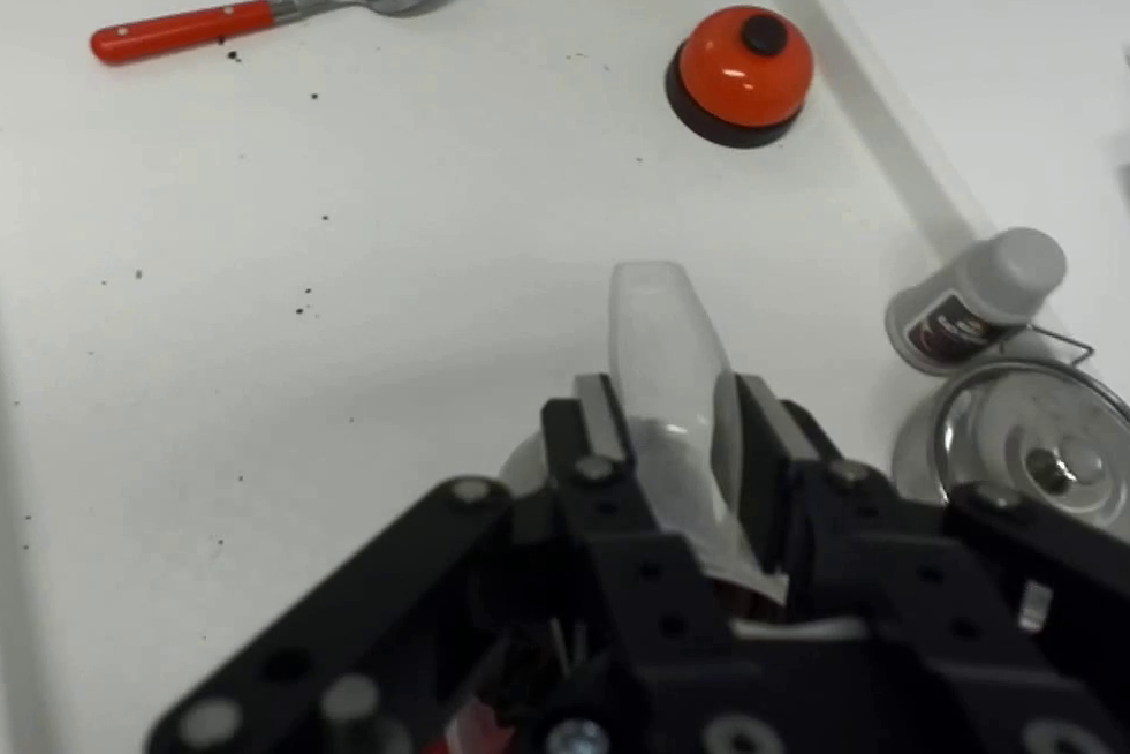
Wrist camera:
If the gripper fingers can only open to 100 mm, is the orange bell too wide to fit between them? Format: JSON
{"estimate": false}
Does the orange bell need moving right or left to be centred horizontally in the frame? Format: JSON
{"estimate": "left"}
